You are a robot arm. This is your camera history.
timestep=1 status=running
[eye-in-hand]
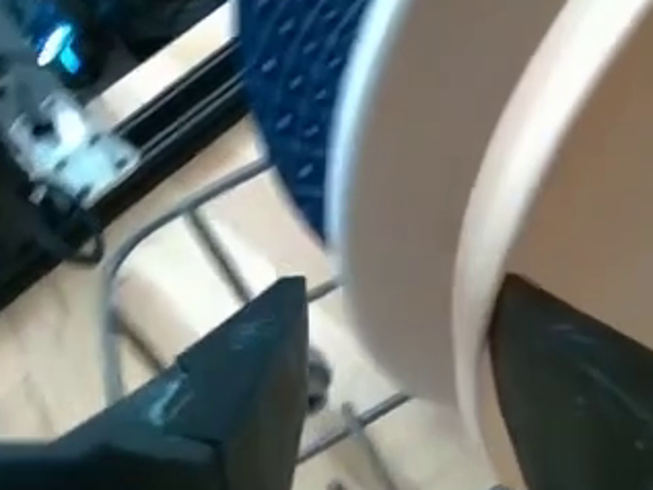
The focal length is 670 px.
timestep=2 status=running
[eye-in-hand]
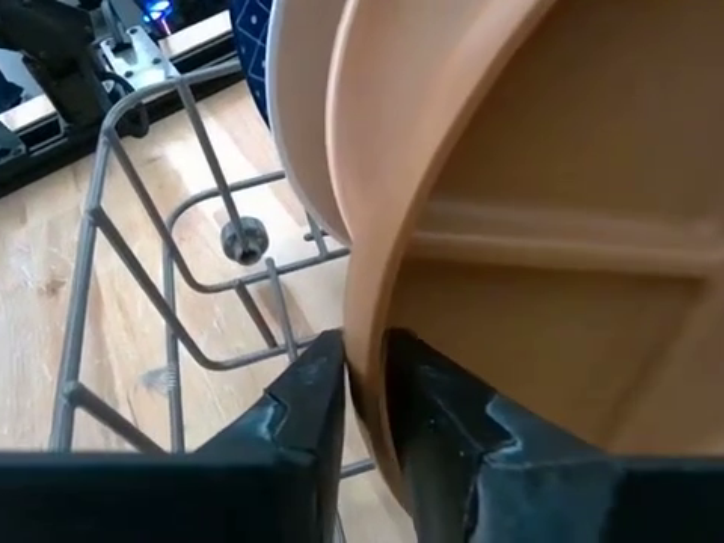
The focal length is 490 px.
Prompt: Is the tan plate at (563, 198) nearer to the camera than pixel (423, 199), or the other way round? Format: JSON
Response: {"result": "pixel (423, 199)"}

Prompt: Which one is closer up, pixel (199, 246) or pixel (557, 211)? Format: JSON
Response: {"result": "pixel (557, 211)"}

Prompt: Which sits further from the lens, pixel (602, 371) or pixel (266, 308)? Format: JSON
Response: {"result": "pixel (266, 308)"}

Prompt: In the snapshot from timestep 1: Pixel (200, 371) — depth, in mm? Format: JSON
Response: {"result_mm": 73}

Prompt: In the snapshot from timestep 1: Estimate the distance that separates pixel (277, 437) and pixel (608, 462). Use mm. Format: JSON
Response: {"result_mm": 37}

